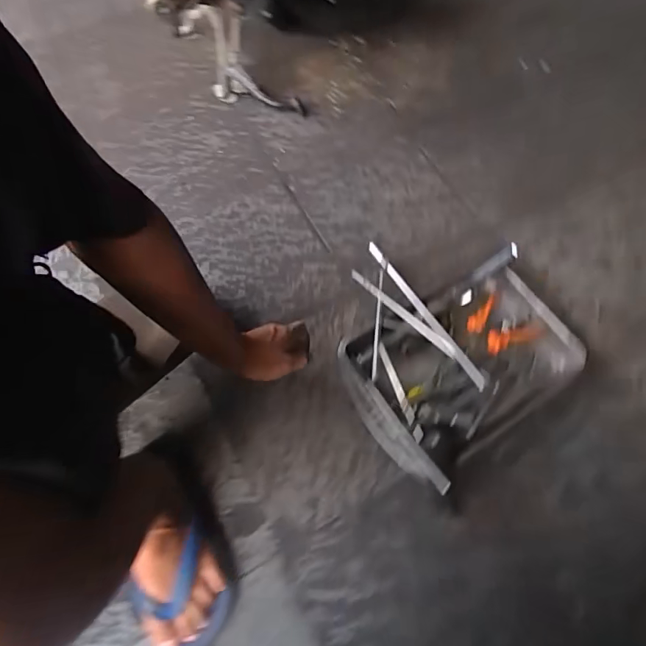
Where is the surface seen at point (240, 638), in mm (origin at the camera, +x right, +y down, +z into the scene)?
(-104, 400, 558)

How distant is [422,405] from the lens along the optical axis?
0.658m

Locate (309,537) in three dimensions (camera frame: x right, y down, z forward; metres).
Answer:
(-0.019, 0.297, 0.610)

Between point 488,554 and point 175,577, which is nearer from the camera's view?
point 175,577

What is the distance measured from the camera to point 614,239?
81.5cm

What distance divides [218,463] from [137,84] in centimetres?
81.2

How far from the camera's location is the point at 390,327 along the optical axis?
27.56 inches

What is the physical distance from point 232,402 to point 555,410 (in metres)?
0.506

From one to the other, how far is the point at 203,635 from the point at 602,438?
24.61 inches

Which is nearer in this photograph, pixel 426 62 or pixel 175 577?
pixel 175 577

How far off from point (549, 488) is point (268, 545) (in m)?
0.414

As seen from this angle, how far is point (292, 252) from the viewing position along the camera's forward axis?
79.3 cm

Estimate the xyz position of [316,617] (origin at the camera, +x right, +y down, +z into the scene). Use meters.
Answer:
(-0.009, 0.383, 0.572)

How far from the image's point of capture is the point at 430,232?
2.779ft

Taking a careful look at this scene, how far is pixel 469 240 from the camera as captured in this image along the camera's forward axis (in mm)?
835

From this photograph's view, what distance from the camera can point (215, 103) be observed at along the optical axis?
92.8cm

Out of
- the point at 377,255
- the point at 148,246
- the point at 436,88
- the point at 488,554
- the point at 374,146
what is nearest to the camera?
the point at 148,246

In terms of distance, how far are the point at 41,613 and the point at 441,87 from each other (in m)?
1.107

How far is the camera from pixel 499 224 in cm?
85.0

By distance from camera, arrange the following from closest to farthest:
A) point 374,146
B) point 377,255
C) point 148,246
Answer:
point 148,246
point 377,255
point 374,146

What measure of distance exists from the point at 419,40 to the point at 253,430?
0.974 m

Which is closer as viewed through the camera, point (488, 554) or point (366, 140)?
point (488, 554)

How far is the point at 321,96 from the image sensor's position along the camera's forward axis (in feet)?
3.150
